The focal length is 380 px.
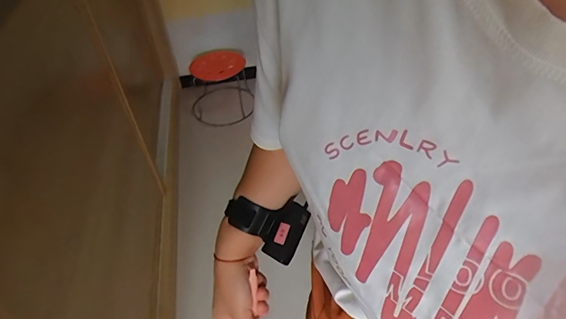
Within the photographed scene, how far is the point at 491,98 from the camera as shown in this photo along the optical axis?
0.180 m

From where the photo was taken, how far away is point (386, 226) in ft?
0.729

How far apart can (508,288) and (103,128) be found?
1352mm

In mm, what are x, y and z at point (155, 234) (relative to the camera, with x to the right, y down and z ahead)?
(-466, 274, 1395)

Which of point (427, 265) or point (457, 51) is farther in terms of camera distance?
point (427, 265)

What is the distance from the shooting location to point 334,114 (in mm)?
219

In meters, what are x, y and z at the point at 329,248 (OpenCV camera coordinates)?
(0.032, 0.061, 0.259)

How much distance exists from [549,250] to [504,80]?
0.085 m

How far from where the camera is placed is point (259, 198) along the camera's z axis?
1.509 feet

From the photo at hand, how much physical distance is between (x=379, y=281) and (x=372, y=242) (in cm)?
2.8

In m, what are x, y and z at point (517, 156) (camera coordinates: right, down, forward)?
(0.113, -0.001, 0.185)

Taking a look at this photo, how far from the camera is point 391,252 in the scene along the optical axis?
22.5 cm

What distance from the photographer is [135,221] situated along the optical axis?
1273 millimetres

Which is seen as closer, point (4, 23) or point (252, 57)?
point (4, 23)

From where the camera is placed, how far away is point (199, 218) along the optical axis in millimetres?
1666

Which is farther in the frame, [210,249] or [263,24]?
[210,249]

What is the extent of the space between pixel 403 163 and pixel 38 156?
1.007m

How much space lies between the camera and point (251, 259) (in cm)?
48.0

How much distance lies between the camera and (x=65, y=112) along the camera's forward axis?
1030 millimetres

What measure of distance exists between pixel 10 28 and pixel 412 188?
68.5 centimetres

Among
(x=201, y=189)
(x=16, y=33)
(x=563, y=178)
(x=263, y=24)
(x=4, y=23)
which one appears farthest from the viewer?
(x=201, y=189)

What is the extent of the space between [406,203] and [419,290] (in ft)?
0.172

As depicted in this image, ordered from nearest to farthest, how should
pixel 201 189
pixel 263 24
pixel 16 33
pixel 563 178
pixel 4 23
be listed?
1. pixel 563 178
2. pixel 263 24
3. pixel 4 23
4. pixel 16 33
5. pixel 201 189
